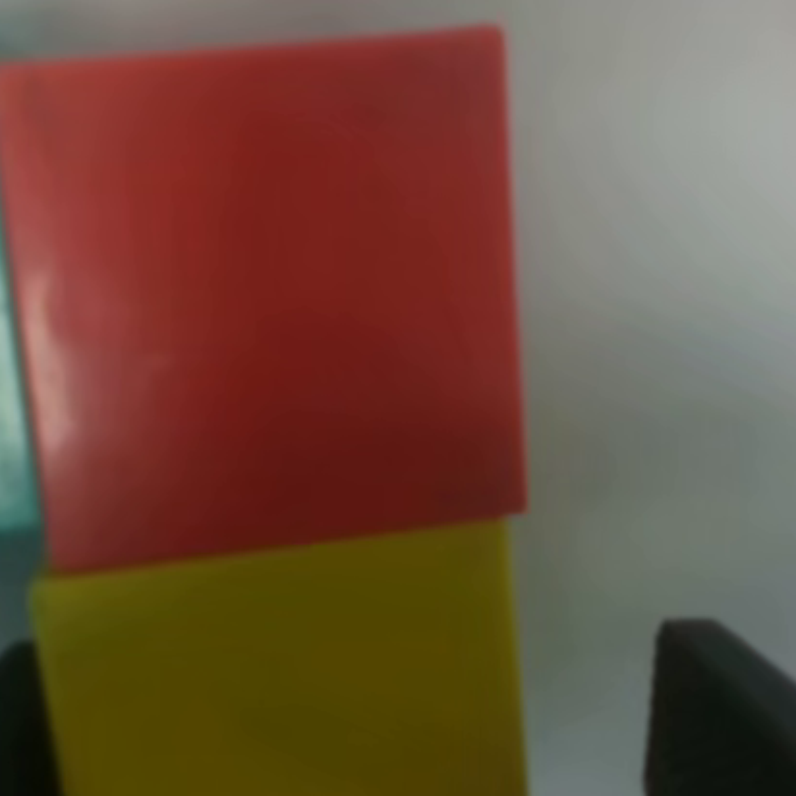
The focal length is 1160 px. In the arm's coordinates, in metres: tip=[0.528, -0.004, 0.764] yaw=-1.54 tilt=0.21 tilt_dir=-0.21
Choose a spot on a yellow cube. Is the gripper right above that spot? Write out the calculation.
Yellow cube: at (283, 690)
Spot straight below the gripper: (352, 696)
Gap right in the image ≈ -0.008 m
Gap up in the image ≈ 0.009 m
Image right, in the arm's axes = (cos(yaw), sin(yaw)) = (cos(-1.54), sin(-1.54)) = (0.031, -1.000)
Image up, in the arm's axes = (-sin(yaw), cos(yaw)) = (1.000, 0.031)
Move = gap right × image right + gap up × image up = -0.008 × (0.031, -1.000) + 0.009 × (1.000, 0.031) = (0.009, 0.008) m
New position = tip + move = (0.528, -0.004) + (0.009, 0.008) = (0.537, 0.004) m
Distance to move = √(0.009² + 0.008²) = 0.012 m
Lined up (within 0.02 m)? 0.012 < 0.02, so yes
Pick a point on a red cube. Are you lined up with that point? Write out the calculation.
Red cube: at (263, 283)
Spot straight below the gripper: (352, 696)
Gap right in the image ≈ -0.009 m
Gap up in the image ≈ 0.043 m
Image right, in the arm's axes = (cos(yaw), sin(yaw)) = (cos(-1.54), sin(-1.54)) = (0.031, -1.000)
Image up, in the arm's axes = (-sin(yaw), cos(yaw)) = (1.000, 0.031)
Move = gap right × image right + gap up × image up = -0.009 × (0.031, -1.000) + 0.043 × (1.000, 0.031) = (0.043, 0.010) m
New position = tip + move = (0.528, -0.004) + (0.043, 0.010) = (0.571, 0.006) m
Distance to move = √(0.043² + 0.010²) = 0.044 m
Lined up (within 0.02 m)? 0.044 ≥ 0.02, so no
